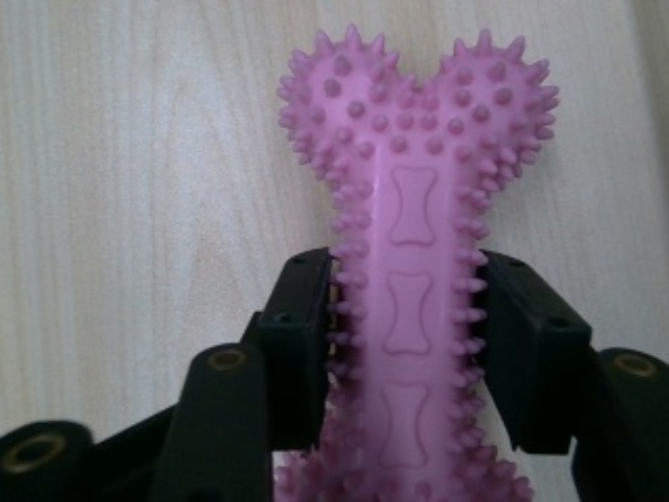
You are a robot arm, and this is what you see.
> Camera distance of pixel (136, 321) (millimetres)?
119
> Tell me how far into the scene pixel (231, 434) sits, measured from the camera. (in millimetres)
54
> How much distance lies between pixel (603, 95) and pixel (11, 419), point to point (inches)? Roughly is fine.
7
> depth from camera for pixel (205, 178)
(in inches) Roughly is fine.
5
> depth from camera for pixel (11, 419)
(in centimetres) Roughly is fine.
12
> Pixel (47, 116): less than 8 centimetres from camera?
no
